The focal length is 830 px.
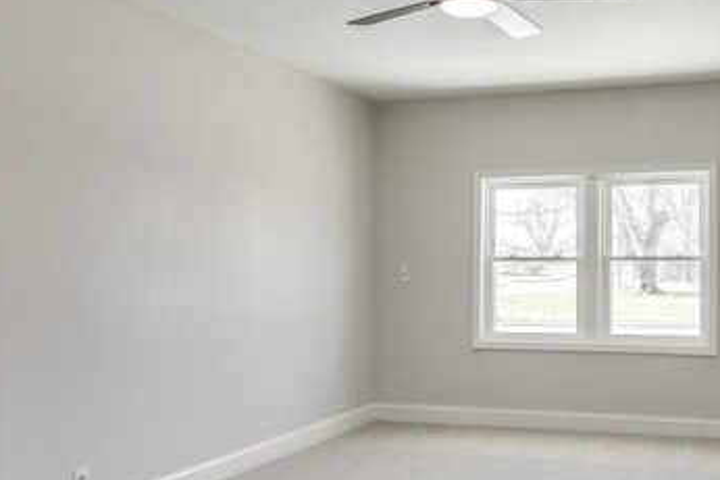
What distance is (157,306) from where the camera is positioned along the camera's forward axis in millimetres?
4659

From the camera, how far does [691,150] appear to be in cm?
604

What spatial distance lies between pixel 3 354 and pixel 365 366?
139 inches

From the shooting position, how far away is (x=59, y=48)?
4.13 m

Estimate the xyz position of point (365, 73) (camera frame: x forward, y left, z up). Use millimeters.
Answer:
(6079, -53, 1195)

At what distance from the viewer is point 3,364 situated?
3.76 metres

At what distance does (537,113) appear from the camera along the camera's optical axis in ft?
21.6

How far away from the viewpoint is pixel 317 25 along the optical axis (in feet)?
16.1

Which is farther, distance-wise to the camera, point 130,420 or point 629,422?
point 629,422

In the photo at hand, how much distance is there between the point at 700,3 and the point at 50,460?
394 cm

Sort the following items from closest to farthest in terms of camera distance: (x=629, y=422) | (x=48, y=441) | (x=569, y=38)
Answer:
(x=48, y=441), (x=569, y=38), (x=629, y=422)

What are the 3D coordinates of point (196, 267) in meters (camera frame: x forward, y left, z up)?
(4.98, 0.93, -0.16)

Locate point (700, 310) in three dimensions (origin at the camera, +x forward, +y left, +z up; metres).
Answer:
(6.03, -2.60, -0.54)

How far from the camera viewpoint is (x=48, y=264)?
401 centimetres

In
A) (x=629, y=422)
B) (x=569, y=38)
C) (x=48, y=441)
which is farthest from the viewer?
(x=629, y=422)

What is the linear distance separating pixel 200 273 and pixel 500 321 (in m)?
2.73

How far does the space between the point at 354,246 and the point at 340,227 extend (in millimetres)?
283

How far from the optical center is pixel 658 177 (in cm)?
623

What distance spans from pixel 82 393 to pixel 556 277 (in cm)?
383

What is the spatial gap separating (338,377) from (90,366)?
101 inches

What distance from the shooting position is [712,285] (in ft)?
19.5

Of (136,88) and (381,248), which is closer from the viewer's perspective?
(136,88)

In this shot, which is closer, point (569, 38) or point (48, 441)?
point (48, 441)
